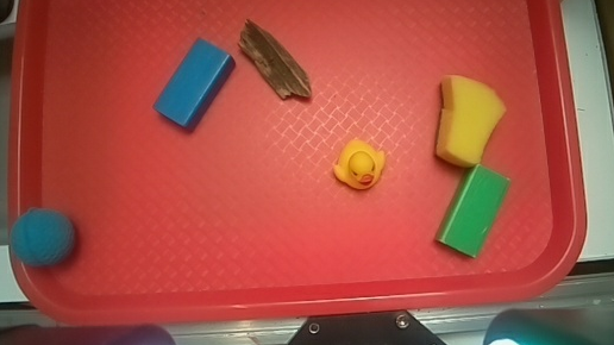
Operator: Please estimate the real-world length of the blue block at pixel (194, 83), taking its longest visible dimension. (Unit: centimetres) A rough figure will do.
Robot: 6 cm.
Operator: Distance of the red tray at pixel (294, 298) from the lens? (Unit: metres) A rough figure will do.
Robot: Close to 0.27 m.
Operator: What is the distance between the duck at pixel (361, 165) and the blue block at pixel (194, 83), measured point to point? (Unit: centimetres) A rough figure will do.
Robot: approx 13 cm
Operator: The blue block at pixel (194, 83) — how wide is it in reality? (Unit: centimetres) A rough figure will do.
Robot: It's about 3 cm across.
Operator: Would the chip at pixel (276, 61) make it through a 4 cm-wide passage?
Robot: yes
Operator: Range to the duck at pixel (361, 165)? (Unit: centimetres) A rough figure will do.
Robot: It's 27 cm away.
